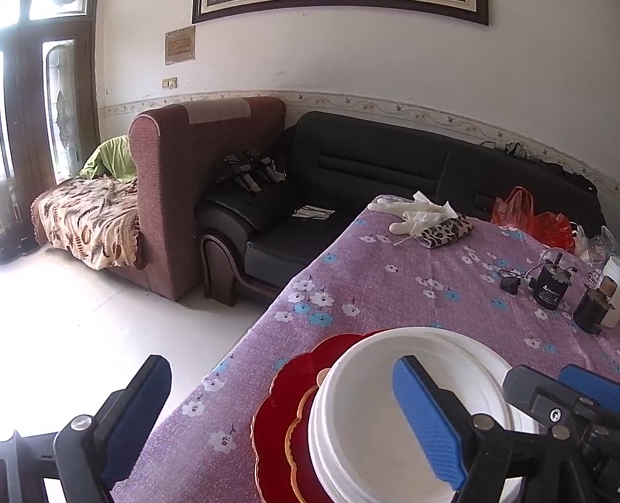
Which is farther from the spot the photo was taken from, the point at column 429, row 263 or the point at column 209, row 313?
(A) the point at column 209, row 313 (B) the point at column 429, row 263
A

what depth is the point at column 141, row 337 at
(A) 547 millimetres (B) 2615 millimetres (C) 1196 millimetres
C

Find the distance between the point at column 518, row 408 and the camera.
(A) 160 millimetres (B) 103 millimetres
B

